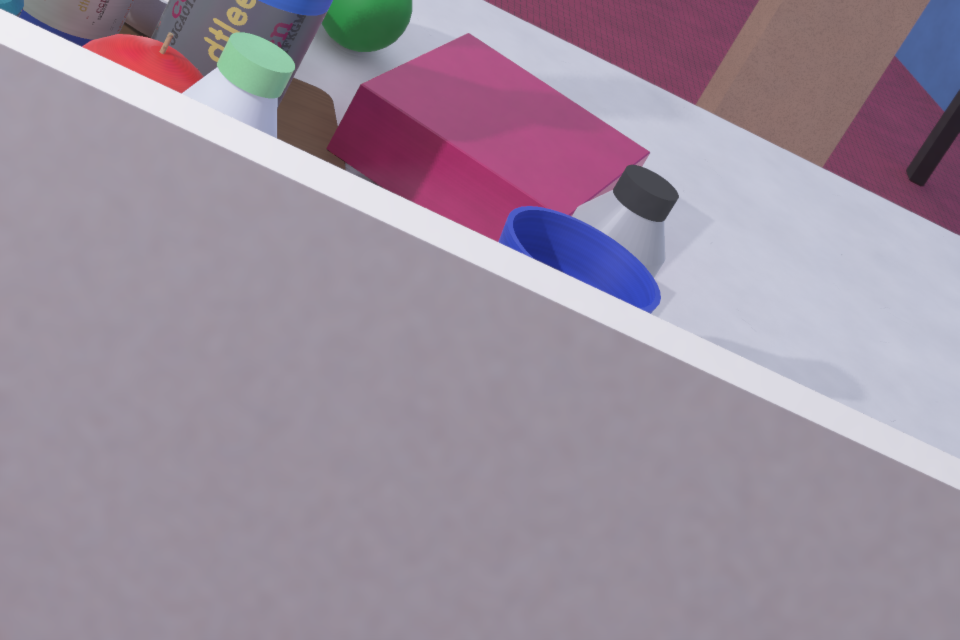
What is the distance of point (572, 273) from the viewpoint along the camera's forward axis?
3.623ft

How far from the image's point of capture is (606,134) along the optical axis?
4.335 ft

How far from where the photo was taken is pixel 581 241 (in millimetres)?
1100

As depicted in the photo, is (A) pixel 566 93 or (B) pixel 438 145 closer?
(B) pixel 438 145

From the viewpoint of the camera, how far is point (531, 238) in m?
1.092

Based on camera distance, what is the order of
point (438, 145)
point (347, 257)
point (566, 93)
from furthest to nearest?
point (566, 93), point (438, 145), point (347, 257)

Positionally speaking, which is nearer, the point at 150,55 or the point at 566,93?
the point at 150,55

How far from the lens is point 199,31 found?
1.071 meters

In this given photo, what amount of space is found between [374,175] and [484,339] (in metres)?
0.606

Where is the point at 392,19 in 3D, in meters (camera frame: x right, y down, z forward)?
(-0.051, -0.177, 1.336)

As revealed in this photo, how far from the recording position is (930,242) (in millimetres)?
1599

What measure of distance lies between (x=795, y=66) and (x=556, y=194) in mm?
1720

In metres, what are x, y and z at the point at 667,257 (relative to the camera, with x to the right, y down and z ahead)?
(0.110, -0.037, 1.336)

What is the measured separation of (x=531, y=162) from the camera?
4.028 ft

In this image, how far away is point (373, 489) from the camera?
25.22 inches

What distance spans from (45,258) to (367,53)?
2.563 ft

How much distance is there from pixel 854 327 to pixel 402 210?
0.817 meters

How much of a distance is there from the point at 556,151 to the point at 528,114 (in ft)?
0.125

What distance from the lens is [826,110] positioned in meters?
2.898

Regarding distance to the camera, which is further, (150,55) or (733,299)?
(733,299)

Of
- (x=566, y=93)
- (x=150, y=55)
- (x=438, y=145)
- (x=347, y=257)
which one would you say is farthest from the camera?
(x=566, y=93)

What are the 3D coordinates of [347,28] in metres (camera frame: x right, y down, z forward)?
(-0.078, -0.171, 1.335)

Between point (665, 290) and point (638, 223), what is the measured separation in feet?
0.624
